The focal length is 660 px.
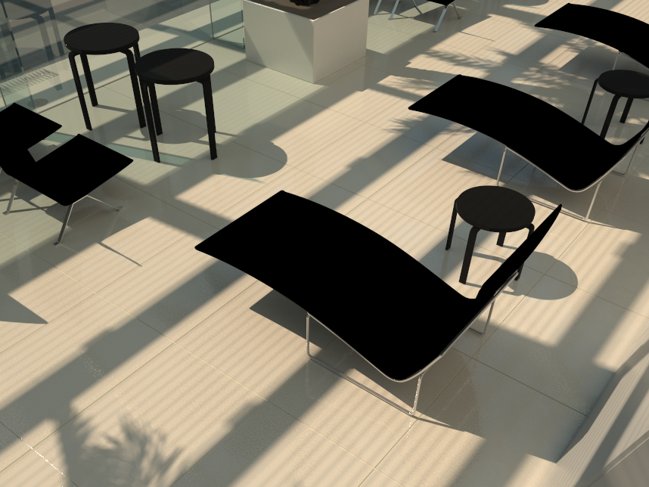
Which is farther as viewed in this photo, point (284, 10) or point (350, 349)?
point (284, 10)

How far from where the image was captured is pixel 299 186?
237 inches

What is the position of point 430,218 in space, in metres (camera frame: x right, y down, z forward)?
(0.88, -0.19, 5.64)

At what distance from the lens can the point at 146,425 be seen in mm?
3818

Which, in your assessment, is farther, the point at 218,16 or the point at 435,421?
the point at 218,16

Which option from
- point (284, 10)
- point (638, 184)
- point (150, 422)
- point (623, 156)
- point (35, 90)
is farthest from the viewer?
point (284, 10)

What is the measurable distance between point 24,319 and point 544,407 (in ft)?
11.6

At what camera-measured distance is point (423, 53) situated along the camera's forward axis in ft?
27.7

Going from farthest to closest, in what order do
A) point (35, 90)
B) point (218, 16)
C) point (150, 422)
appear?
point (218, 16), point (35, 90), point (150, 422)

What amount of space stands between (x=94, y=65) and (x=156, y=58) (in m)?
1.57

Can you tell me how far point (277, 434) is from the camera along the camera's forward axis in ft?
12.4

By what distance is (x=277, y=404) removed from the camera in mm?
3971

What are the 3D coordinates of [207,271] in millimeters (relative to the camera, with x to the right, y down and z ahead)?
(-884, 210, 5024)

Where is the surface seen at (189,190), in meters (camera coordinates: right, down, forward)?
(-1.18, -0.44, 5.91)

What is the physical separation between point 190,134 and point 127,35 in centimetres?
101

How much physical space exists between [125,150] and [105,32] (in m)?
1.11

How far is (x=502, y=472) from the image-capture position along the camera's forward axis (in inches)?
142

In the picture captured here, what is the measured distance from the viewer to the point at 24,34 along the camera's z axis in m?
6.65

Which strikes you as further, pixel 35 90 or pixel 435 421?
pixel 35 90

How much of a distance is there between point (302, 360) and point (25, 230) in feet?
8.77

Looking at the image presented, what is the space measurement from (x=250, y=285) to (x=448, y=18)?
233 inches

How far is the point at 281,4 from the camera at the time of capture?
7836 mm

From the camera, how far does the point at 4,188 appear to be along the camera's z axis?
19.3ft
